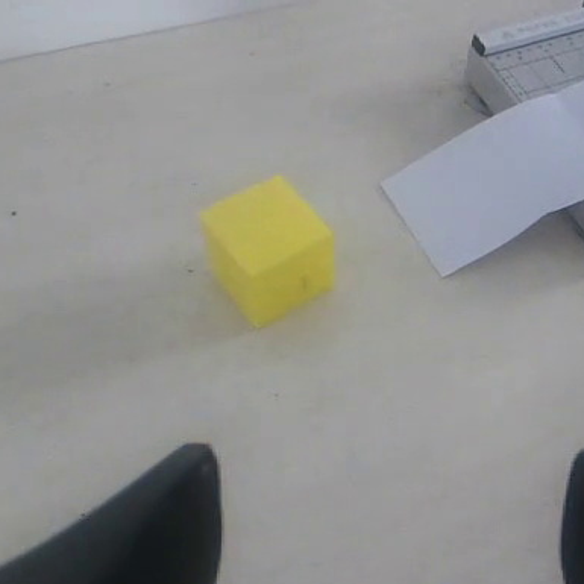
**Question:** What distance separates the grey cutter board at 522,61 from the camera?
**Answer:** About 597mm.

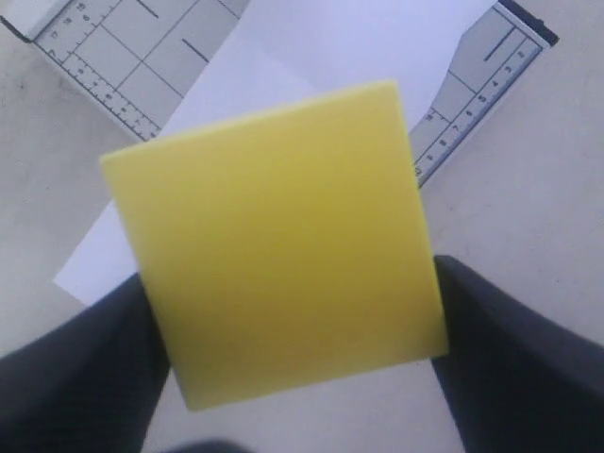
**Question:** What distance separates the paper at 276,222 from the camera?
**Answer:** About 100mm.

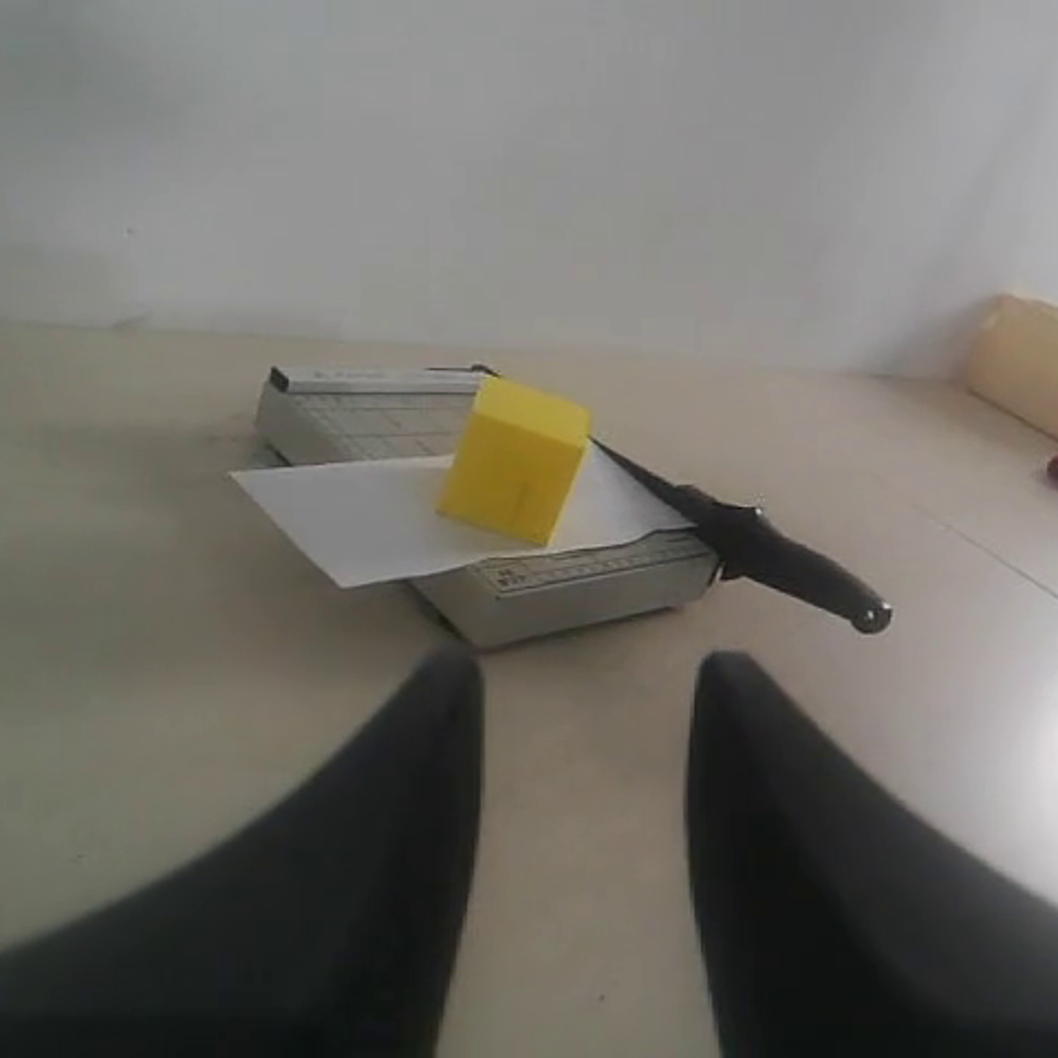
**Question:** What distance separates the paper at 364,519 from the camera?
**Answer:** About 517mm.

